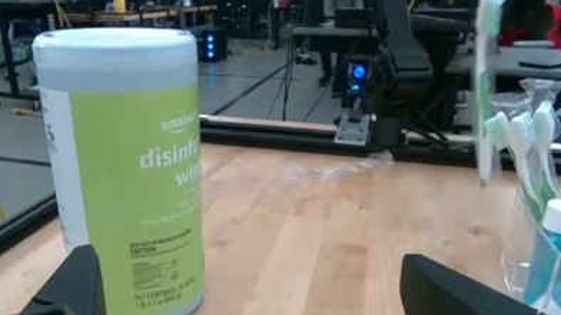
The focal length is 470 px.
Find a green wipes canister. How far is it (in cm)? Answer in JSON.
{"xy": [116, 75], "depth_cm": 28.4}
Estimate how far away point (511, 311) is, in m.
0.076
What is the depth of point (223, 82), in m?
4.907
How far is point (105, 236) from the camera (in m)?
0.331
